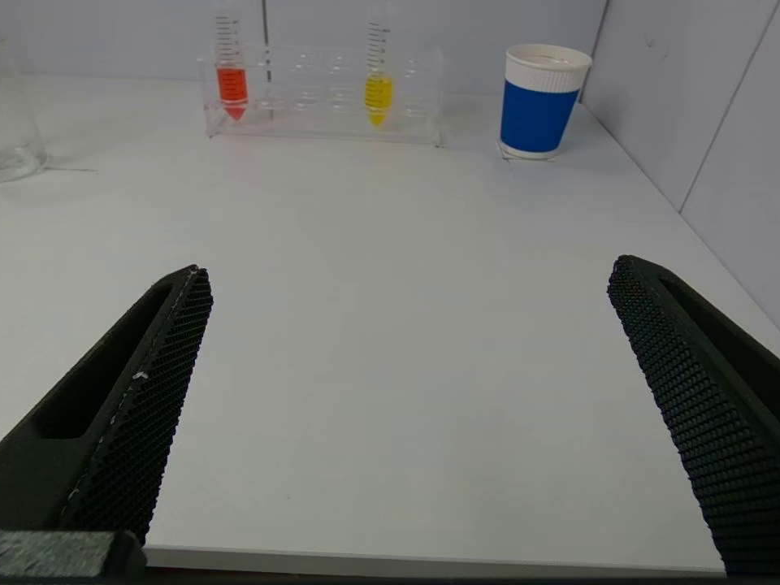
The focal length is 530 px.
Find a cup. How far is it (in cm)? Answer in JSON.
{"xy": [548, 67], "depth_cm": 45.5}
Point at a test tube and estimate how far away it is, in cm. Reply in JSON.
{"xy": [230, 27], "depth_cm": 55.5}
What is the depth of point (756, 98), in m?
0.363
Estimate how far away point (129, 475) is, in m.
0.078
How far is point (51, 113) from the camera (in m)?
0.567
